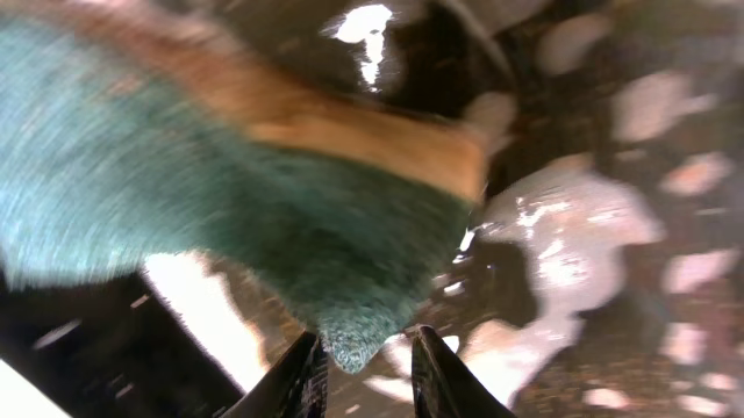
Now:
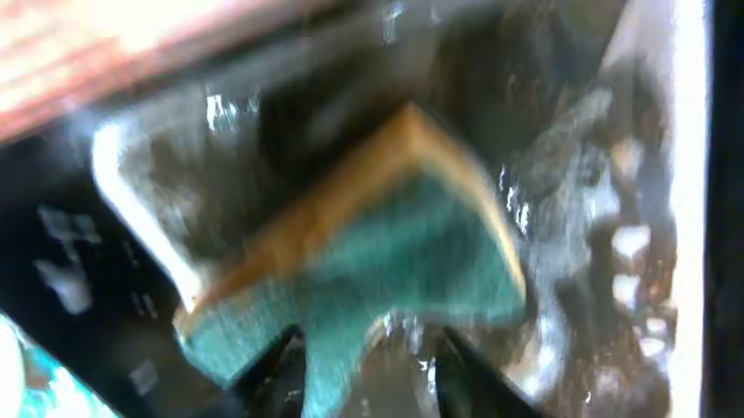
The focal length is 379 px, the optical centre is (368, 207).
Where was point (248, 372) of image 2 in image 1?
on the gripper
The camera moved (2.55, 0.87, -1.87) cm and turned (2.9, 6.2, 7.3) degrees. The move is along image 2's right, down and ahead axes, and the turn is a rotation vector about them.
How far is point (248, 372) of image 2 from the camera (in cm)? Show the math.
Match in image 1: it moves with the camera, so can't triangulate
Estimated depth ~ 6.8 cm
